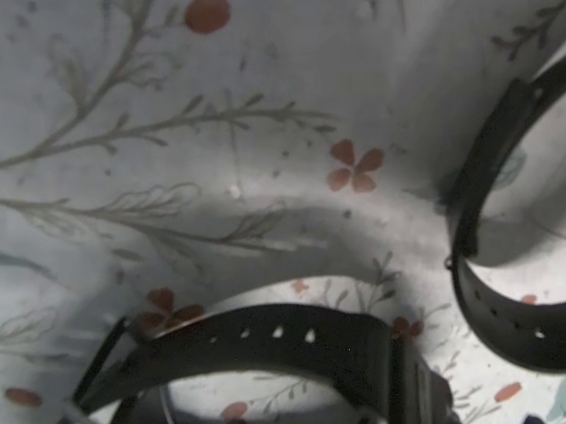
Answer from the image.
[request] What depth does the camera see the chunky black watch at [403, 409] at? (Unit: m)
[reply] Approx. 0.084 metres
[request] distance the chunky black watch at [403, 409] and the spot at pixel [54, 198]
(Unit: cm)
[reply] Approx. 7.8 centimetres
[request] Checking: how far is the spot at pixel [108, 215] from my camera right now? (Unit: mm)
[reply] Approx. 99 millimetres
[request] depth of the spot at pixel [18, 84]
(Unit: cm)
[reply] Approx. 8.6 centimetres
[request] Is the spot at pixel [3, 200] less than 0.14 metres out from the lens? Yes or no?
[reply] Yes
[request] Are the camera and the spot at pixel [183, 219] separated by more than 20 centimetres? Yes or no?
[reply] No
